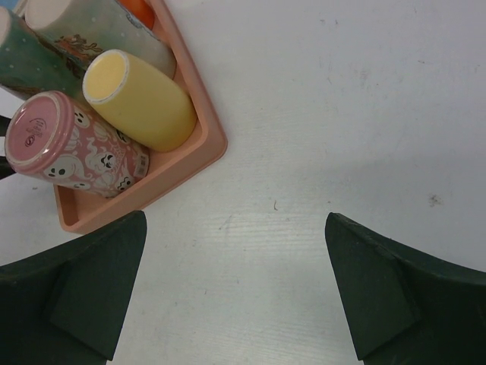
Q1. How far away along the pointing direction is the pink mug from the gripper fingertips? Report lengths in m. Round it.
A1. 0.12 m

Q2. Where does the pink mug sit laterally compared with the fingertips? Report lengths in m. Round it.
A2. left 0.16 m

